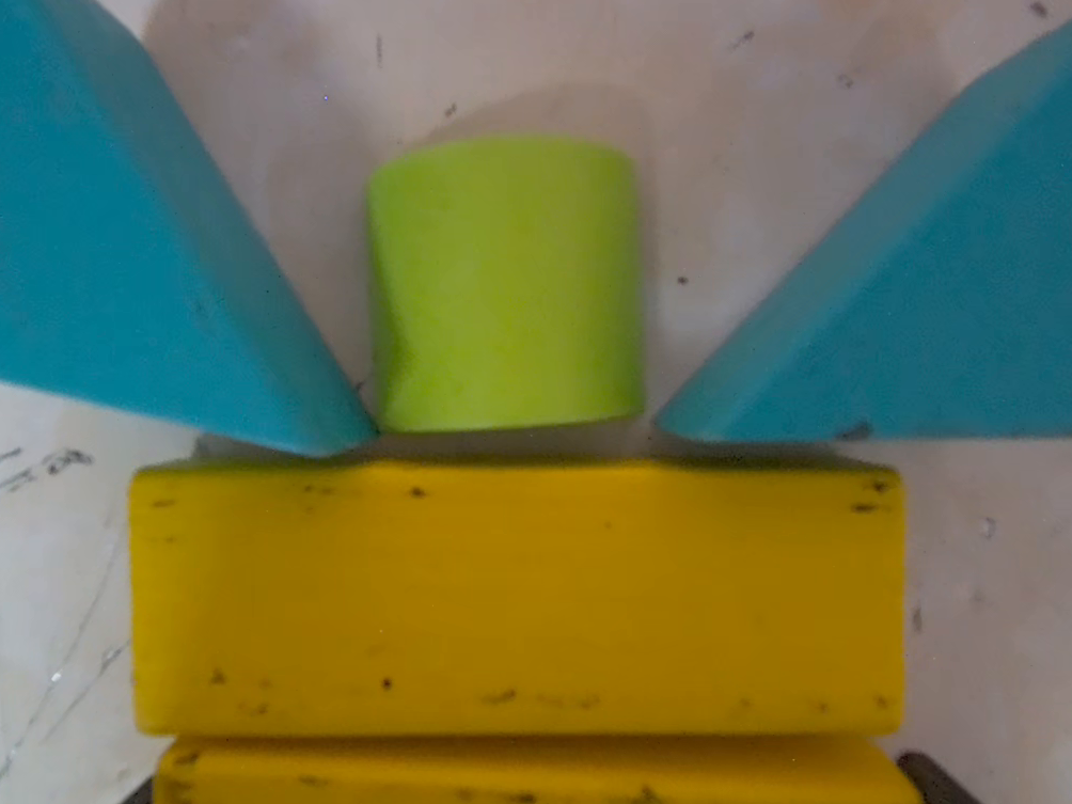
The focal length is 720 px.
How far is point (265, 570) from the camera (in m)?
0.08
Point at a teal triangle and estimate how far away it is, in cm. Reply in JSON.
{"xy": [105, 286], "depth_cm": 6.9}
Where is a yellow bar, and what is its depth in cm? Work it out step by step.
Pixel: (382, 598)
Opposite edges: (134, 599), (902, 597)
Apparent span = √((902 − 134)² + (599 − 597)²) = 768 px
Real span ≈ 9.0 cm
Distance from the camera = focal length × real span / apparent span = 720 × 9.0 / 768 = 8.4 cm
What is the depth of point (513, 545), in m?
0.08
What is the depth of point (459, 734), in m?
0.09
